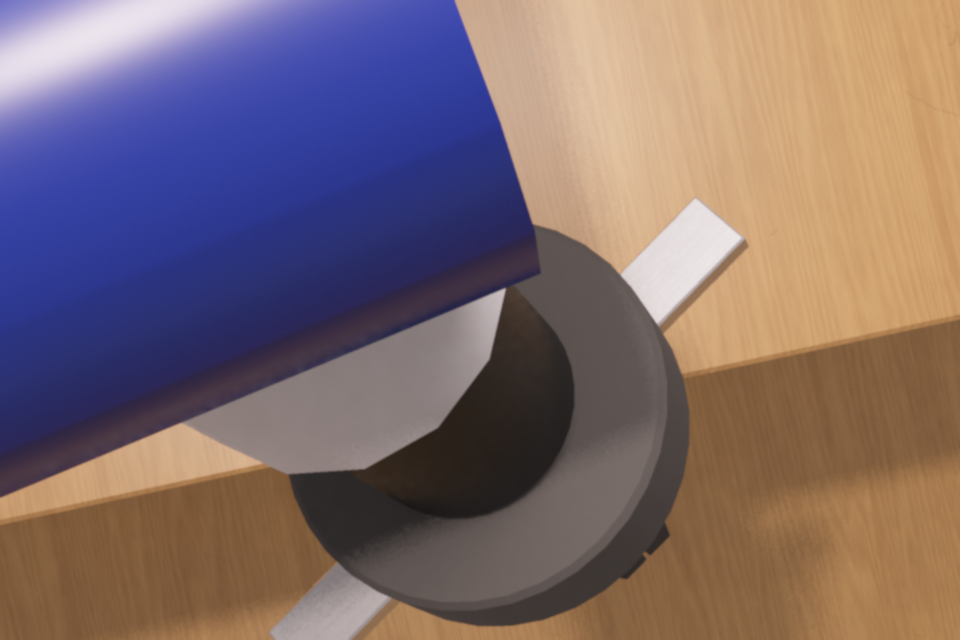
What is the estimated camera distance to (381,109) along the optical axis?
6.60 inches

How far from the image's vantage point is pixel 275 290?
17.7 centimetres

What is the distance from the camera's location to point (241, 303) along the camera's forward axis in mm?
177

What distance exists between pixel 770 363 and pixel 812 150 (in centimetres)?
77.7

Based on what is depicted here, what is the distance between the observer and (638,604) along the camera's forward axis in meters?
1.393

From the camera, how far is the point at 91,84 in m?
0.163

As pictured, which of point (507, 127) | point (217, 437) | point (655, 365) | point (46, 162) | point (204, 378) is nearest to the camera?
point (46, 162)

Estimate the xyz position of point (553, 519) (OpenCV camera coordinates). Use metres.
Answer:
(0.014, 0.038, 0.311)

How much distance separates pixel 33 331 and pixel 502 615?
16.8 cm

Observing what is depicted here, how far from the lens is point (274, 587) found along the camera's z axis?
1.390 metres

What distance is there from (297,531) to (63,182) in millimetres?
1248

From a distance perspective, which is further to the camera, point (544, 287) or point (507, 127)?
point (507, 127)

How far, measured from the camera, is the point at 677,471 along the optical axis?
325 millimetres

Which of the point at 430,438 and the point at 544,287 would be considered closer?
the point at 430,438

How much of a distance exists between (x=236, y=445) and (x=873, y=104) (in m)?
0.459

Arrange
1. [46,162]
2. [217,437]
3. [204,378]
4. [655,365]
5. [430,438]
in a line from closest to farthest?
[46,162] → [204,378] → [217,437] → [430,438] → [655,365]

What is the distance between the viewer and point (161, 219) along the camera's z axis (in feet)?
0.550

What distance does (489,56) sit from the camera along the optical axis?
2.108ft

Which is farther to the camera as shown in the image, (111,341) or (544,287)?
(544,287)

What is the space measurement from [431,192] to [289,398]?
2.20 inches

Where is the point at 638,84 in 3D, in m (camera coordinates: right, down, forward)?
(0.062, -0.092, 0.643)

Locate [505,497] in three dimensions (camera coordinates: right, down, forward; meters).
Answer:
(0.005, 0.033, 0.308)

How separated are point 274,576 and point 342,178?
1.253m
